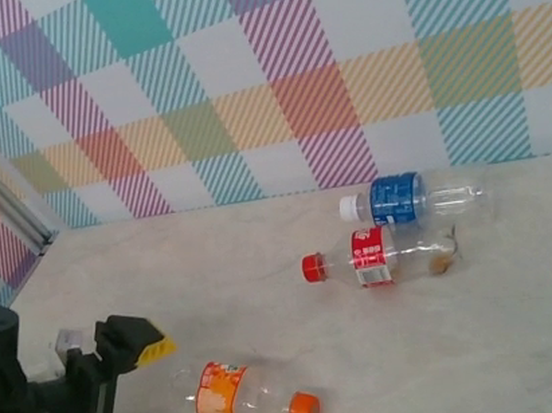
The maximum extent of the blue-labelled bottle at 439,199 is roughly 15.6cm.
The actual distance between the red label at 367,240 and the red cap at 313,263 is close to 6.6cm.
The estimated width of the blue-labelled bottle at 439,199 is 5.5cm.
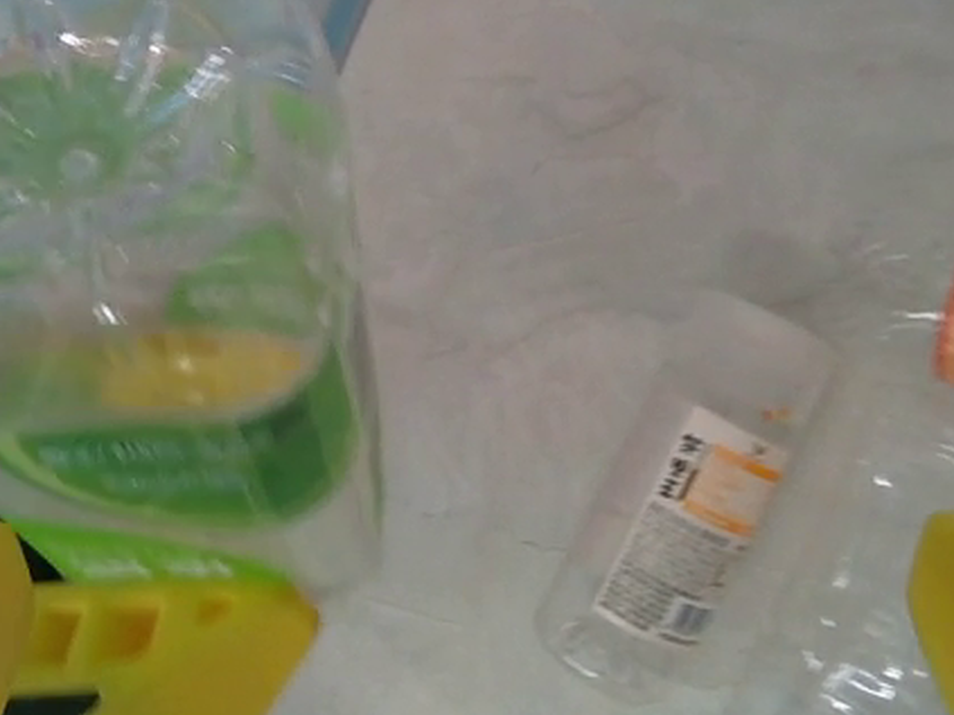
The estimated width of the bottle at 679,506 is 5.7cm.
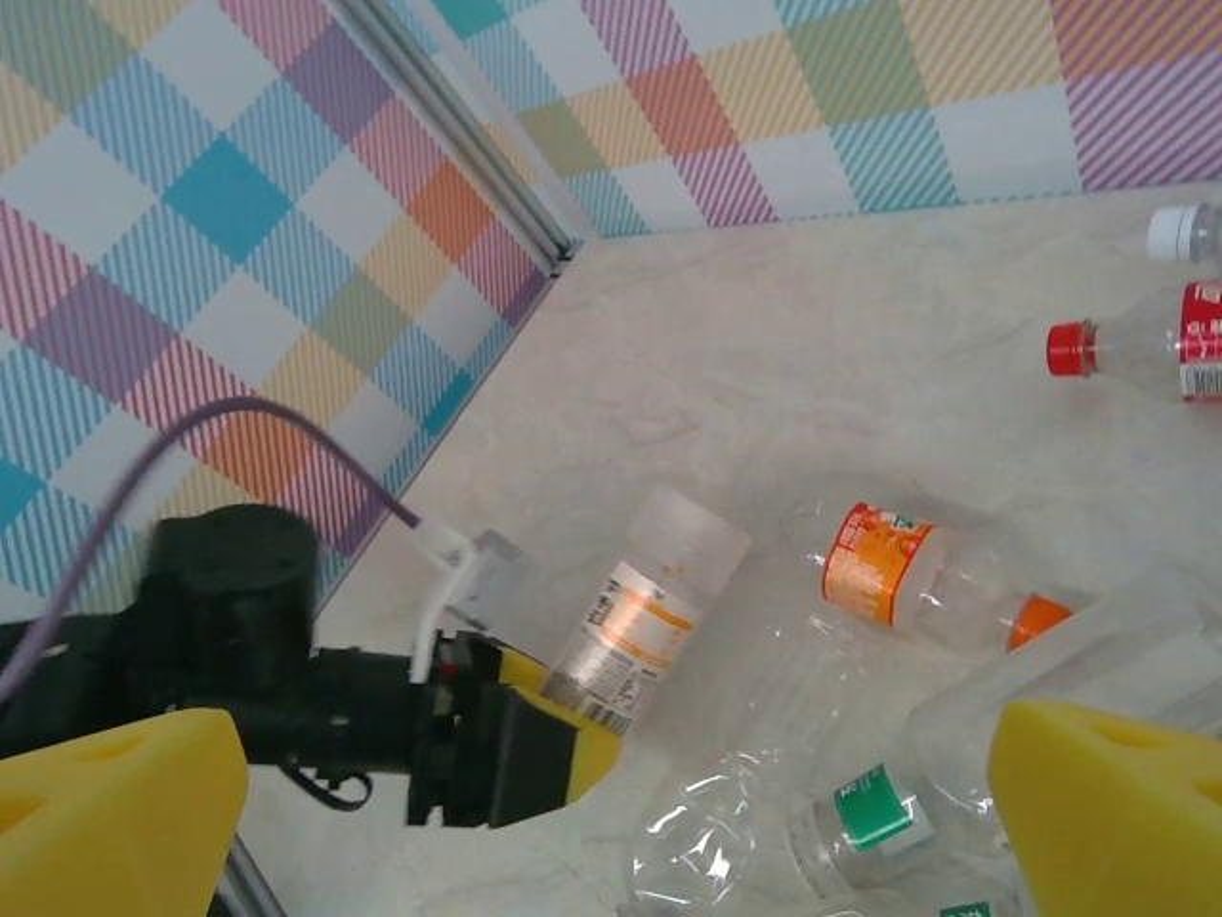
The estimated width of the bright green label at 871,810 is 2.6cm.
